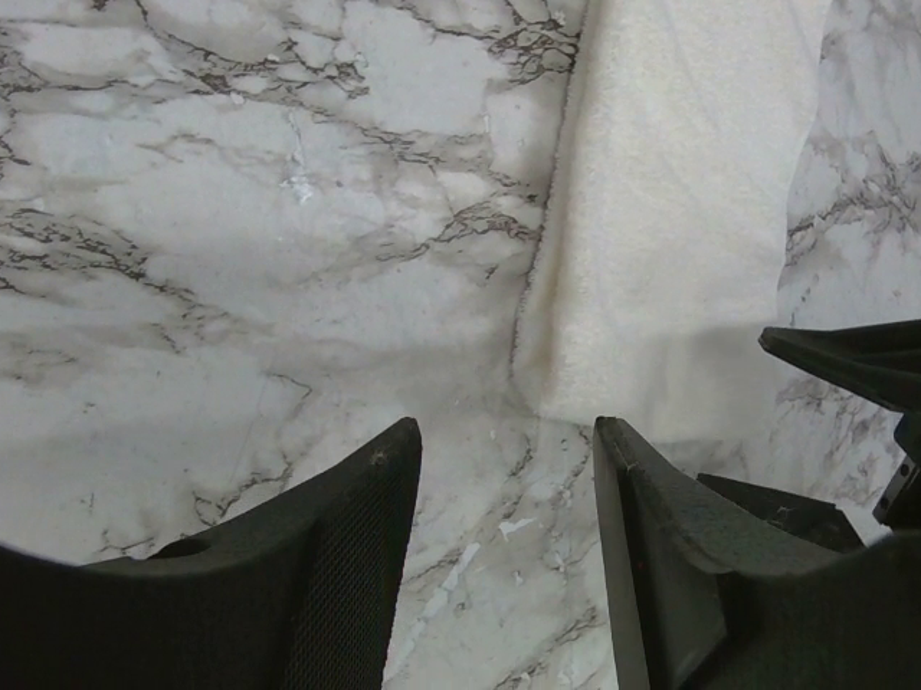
**What is the projected distance from the fingertips to the towel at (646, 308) along the approach direction?**
11.8 centimetres.

**Does the towel appear on the left or right relative to the tool tip?**
Right.

